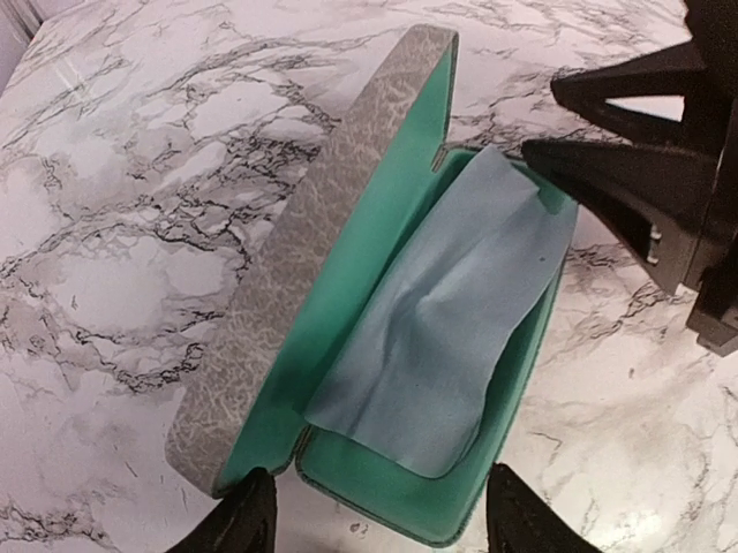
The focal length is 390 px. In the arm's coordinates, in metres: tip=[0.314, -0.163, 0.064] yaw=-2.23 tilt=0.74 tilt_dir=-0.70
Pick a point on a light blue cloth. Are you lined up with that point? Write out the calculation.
Light blue cloth: at (404, 391)
Going straight down, the gripper lands at: (376, 463)
Gap right in the image ≈ 0.011 m
Gap up in the image ≈ 0.029 m
Image right, in the arm's axes = (cos(yaw), sin(yaw)) = (cos(-2.23), sin(-2.23)) = (-0.612, -0.790)
Image up, in the arm's axes = (-sin(yaw), cos(yaw)) = (0.790, -0.612)
Move = gap right * image right + gap up * image up = 0.011 * (-0.612, -0.790) + 0.029 * (0.790, -0.612) = (0.016, -0.026) m
New position = tip + move = (0.314, -0.163) + (0.016, -0.026) = (0.330, -0.189) m
Length of the move = sqrt(0.016^2 + (-0.026)^2) = 0.031 m
Lined up (within 0.02 m)? 0.031 >= 0.02, so no
